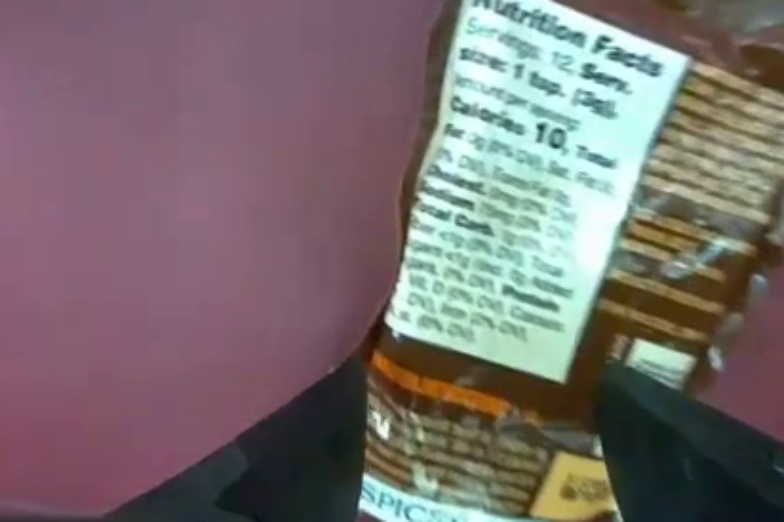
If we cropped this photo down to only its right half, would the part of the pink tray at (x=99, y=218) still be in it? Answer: no
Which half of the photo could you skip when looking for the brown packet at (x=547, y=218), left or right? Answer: left
